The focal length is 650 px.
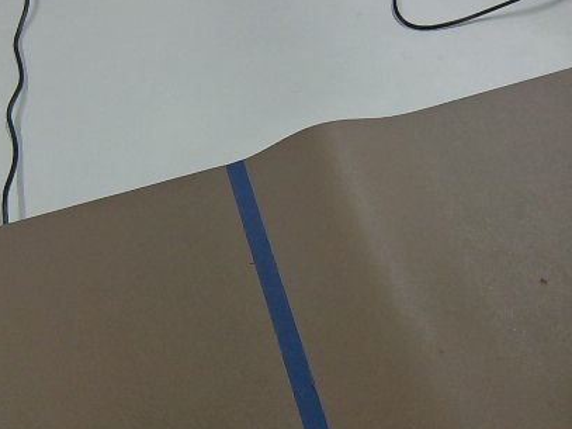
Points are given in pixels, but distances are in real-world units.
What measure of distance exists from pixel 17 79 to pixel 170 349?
0.352 metres

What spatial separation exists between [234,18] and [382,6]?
0.421 ft

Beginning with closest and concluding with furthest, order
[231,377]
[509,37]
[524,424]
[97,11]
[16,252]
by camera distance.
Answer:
[524,424]
[231,377]
[16,252]
[509,37]
[97,11]

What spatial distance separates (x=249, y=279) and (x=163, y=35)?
1.065ft

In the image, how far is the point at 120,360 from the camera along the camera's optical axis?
30.0 centimetres

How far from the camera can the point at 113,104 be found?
1.742 feet

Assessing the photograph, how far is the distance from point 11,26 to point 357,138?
38.9 centimetres

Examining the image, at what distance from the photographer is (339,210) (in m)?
0.332

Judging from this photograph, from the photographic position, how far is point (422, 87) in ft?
1.684

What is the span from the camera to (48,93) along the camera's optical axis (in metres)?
0.543

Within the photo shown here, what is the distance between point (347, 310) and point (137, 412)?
0.105m

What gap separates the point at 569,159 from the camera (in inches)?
13.25

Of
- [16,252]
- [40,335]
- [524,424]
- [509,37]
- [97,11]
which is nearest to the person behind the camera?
[524,424]

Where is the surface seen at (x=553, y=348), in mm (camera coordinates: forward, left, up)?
(283, -118, -59)

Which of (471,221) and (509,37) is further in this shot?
(509,37)

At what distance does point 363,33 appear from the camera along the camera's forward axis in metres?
0.551

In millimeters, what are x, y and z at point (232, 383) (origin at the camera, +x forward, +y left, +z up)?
(289, 24, -75)

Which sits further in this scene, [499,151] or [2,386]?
[499,151]

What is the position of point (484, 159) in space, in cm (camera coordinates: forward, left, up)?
(34.1, -10.4, 2.9)

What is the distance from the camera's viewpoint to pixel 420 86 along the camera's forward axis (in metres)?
0.514

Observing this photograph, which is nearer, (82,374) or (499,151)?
(82,374)

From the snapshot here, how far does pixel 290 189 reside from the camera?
34.0cm

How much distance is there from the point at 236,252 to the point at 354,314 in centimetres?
6.7
